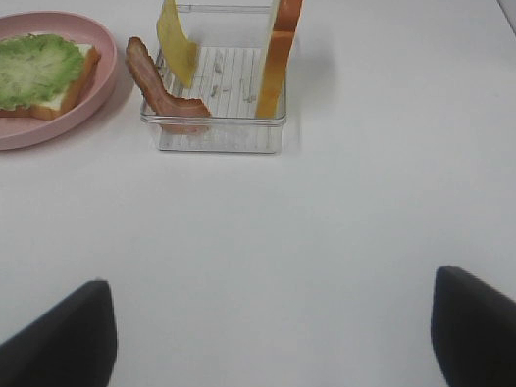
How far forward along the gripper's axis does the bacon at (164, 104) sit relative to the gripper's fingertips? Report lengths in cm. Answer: 35.3
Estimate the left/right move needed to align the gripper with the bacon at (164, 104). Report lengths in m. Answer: 0.088 left
